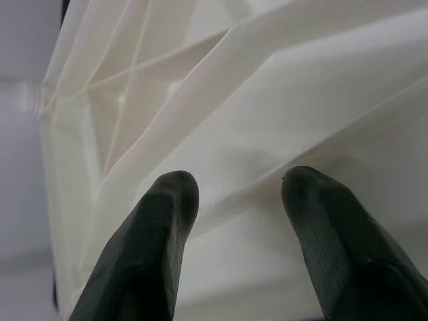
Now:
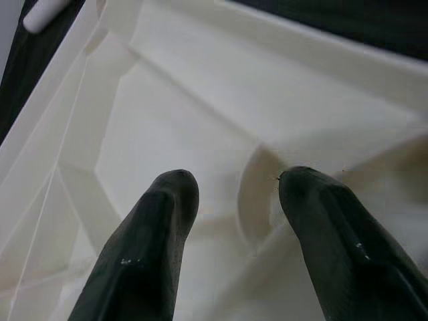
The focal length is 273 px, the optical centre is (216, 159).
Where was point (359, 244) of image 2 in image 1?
on the gripper
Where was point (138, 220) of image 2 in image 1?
on the gripper
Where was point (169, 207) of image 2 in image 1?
on the gripper
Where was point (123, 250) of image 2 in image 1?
on the gripper
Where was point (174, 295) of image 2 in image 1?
on the gripper
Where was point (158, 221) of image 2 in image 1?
on the gripper
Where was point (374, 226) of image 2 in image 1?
on the gripper
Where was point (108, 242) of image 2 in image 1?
on the gripper
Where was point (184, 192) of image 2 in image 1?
on the gripper
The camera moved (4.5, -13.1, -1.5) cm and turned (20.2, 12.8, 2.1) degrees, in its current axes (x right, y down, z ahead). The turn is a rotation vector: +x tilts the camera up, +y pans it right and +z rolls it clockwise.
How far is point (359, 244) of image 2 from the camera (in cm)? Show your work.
In image 1: it moves with the camera, so can't triangulate
Estimated depth ≈ 5.9 cm
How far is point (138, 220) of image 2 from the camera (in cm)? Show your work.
In image 1: it moves with the camera, so can't triangulate
Estimated depth ≈ 6.6 cm
